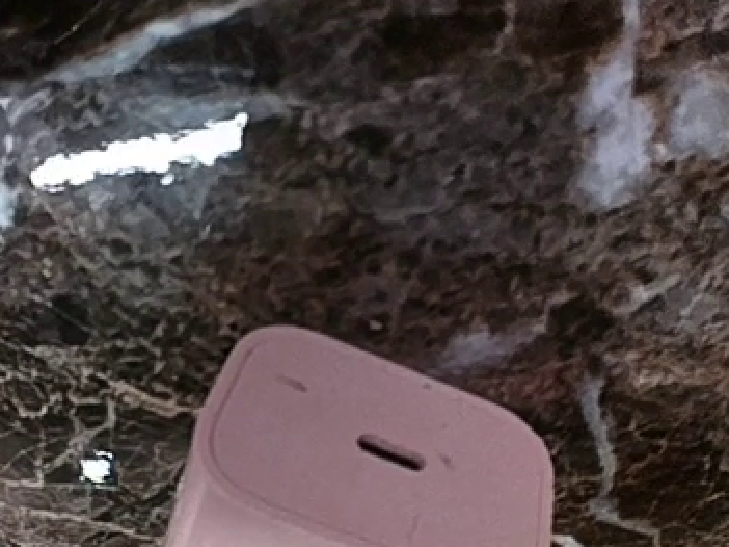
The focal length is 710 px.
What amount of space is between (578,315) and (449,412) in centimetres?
2.0

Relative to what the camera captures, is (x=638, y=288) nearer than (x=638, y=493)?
Yes

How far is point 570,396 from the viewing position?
8.7 centimetres

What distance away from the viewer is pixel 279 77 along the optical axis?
0.07m

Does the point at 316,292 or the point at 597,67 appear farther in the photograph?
the point at 316,292

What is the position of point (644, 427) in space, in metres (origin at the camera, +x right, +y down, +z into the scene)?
(0.037, 0.020, 0.088)

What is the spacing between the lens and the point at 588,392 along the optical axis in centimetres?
8.6

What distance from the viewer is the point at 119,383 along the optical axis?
104mm

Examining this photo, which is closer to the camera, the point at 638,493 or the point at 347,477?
the point at 347,477

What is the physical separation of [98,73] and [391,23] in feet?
0.11

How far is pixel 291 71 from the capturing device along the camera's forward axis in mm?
69

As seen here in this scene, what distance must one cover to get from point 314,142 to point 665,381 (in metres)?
0.05

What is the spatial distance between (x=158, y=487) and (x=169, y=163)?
6.7 cm

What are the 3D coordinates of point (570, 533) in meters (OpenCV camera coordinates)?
(0.033, 0.040, 0.104)

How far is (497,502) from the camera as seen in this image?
0.08m

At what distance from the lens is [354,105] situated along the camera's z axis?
2.74 inches

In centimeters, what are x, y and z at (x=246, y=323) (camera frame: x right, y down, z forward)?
(-1.5, 0.6, 9.1)

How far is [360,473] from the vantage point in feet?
0.25

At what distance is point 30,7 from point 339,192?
0.132 feet

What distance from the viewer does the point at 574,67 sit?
6.3 cm

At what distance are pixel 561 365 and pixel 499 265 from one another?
0.02 meters
